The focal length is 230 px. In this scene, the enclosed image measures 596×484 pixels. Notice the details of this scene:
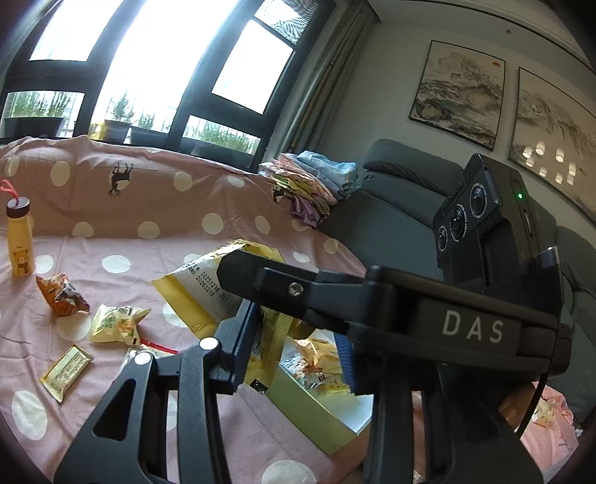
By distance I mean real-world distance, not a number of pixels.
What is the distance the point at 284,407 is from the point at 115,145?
2.490 feet

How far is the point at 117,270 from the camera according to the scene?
352 mm

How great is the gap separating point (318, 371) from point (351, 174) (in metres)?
0.884

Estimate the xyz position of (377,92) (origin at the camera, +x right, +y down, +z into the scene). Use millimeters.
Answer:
(549, -1055, 1281)

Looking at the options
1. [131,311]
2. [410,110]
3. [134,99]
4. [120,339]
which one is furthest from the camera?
[410,110]

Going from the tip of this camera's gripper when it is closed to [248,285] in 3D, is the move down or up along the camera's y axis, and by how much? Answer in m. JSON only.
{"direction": "up", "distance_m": 0.019}

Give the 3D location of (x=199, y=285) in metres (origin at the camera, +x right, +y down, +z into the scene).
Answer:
(-0.055, 0.023, 0.117)

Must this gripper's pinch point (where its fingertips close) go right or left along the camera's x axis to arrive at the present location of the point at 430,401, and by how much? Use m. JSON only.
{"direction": "right", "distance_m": 0.045}

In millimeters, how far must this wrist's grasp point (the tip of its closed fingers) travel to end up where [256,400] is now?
219

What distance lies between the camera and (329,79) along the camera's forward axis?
4.180 ft

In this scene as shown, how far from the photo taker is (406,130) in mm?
1202

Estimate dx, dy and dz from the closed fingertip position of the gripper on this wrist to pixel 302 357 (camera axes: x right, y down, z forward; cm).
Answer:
(0.5, 12.9, 16.8)

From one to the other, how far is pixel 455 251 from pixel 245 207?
71.1 centimetres

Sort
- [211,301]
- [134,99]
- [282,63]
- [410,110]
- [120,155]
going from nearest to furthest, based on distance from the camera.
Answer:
1. [211,301]
2. [120,155]
3. [134,99]
4. [410,110]
5. [282,63]

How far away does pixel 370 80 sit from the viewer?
1.293 metres

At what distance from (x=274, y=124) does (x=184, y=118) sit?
2.204 feet

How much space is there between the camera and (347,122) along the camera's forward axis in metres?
1.437

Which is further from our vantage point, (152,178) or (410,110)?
(410,110)

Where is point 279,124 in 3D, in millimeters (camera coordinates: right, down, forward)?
(-141, -857, 1482)

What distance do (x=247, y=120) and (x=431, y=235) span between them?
1.294 m

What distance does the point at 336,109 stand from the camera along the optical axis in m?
1.462

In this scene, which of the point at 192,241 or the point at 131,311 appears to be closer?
the point at 131,311

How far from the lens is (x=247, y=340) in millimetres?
84

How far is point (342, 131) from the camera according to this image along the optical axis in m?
1.464

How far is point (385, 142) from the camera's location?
115.7 centimetres

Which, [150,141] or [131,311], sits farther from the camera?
[150,141]

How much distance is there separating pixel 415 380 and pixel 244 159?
5.512ft
